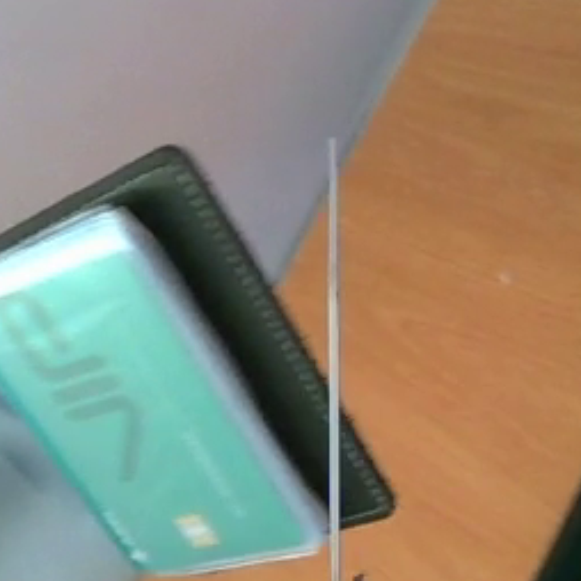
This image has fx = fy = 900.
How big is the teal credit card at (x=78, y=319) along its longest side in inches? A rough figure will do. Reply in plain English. My estimate is 4 inches.
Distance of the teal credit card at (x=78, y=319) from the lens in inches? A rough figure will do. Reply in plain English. Depth: 8 inches.
